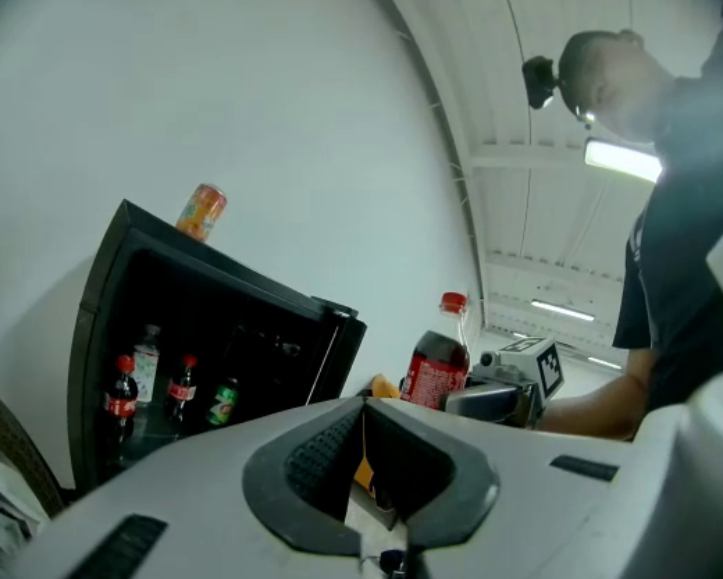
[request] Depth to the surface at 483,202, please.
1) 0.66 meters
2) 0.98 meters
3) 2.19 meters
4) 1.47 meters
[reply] 3
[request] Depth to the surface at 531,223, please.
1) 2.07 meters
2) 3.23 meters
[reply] 1
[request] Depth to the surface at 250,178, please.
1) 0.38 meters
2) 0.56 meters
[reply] 2
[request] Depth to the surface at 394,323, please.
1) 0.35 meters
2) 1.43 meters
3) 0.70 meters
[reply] 2
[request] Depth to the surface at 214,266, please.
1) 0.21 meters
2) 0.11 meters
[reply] 1
